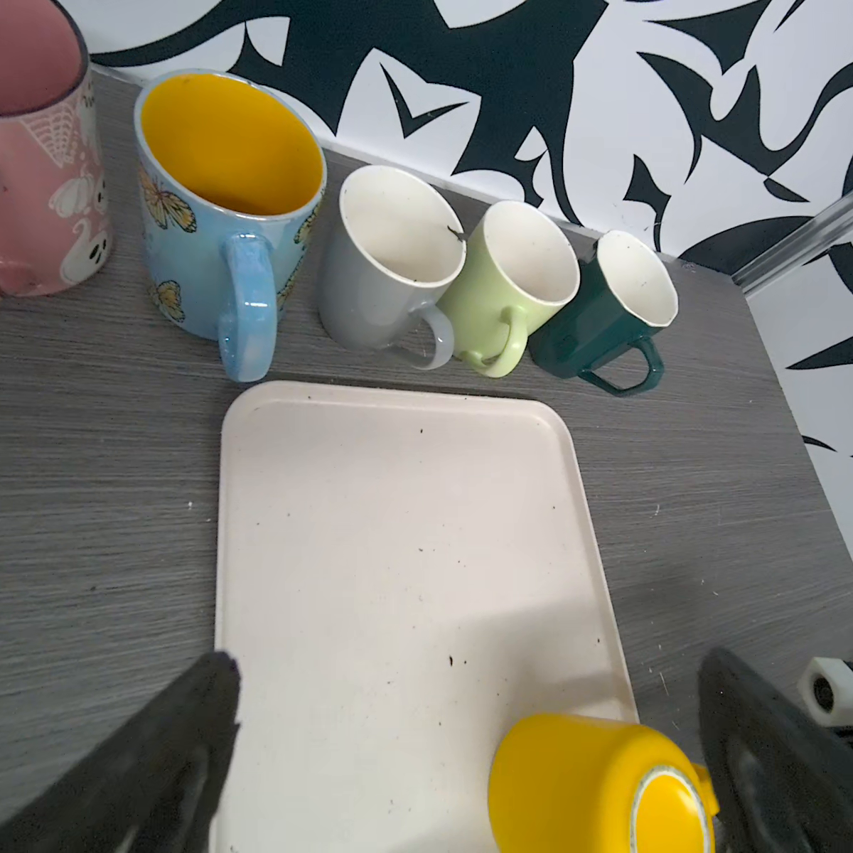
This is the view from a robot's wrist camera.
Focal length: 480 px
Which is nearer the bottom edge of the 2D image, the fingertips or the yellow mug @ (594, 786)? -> The yellow mug @ (594, 786) is nearer the bottom of the 2D image than the fingertips.
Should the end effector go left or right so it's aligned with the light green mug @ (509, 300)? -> Should be right.
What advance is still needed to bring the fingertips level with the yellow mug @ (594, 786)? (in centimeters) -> I'd say 6.4 centimeters.
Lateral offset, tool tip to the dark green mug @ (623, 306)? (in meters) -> It's 0.120 meters right.
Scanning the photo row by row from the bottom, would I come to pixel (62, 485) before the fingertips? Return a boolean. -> False.
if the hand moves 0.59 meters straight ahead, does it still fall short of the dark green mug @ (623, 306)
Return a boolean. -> false
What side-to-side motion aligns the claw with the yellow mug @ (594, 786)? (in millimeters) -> 64 millimeters right.
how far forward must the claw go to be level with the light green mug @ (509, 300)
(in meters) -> 0.254 meters ahead.
